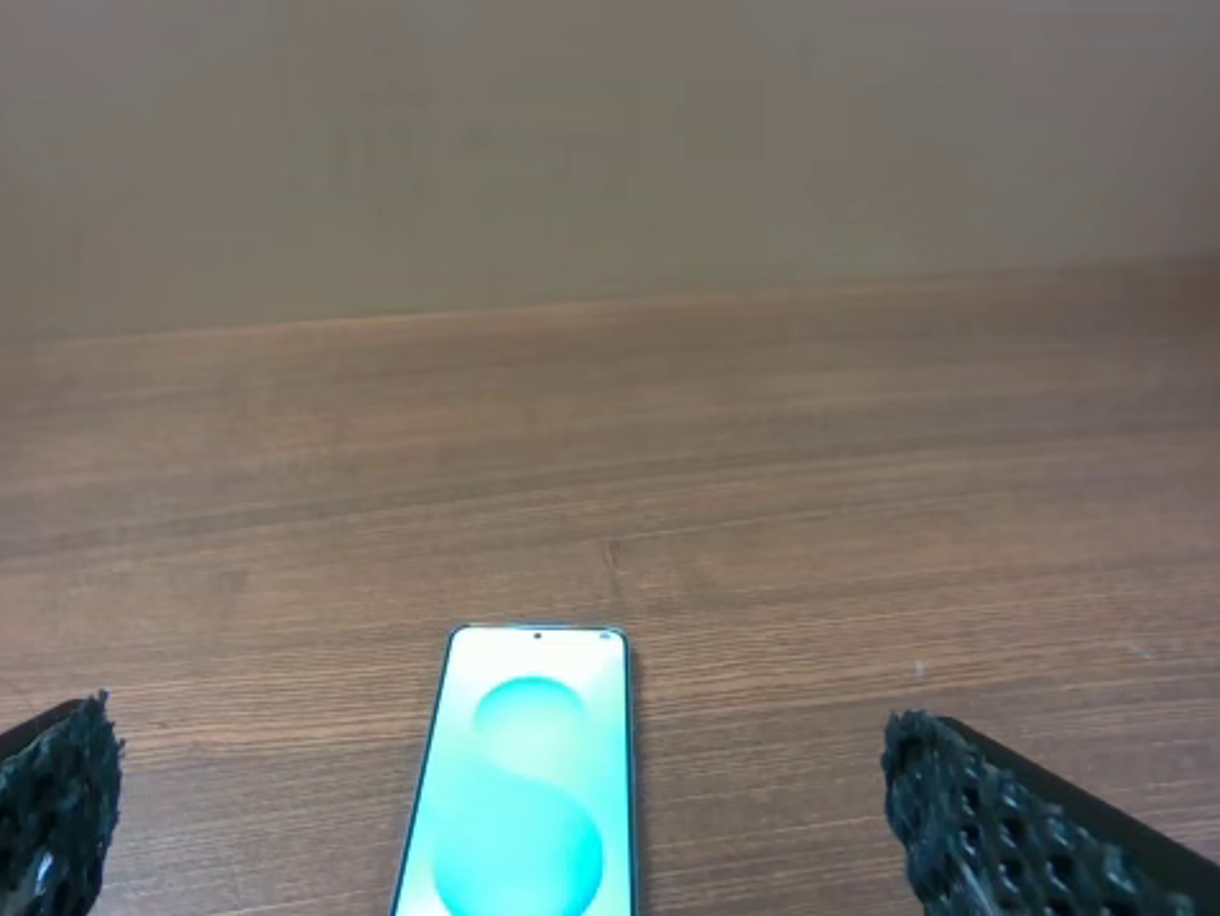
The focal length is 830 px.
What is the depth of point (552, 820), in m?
0.258
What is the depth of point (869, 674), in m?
0.307
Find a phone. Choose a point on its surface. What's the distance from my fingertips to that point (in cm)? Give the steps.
Where the fingertips would meet: at (513, 751), depth ≈ 9.5 cm
Phone: at (516, 850), depth ≈ 25.1 cm
Forward = object depth − fingertip depth = 25.1 − 9.5 = 15.6 cm
Right of the fingertips ≈ -0.1 cm
Down from the fingertips ≈ 8.5 cm
Total distance = √(forward² + right² + down²) = √(15.6² + (-0.1)² + 8.5²) = 17.8 cm
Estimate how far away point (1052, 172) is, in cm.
59.9
